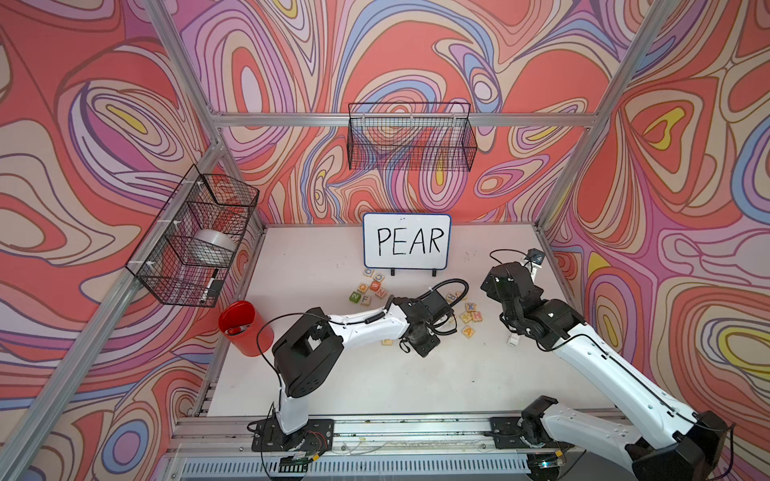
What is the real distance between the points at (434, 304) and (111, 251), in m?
0.69
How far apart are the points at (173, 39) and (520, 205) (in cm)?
122.3
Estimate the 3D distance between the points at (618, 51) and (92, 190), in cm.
127.4
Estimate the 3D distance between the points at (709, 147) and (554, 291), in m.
0.56
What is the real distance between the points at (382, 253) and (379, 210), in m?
0.24
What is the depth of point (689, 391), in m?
0.65
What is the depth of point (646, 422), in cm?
41.3
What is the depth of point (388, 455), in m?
0.73
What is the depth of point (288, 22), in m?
0.75
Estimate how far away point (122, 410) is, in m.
0.61
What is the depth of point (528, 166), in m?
1.07
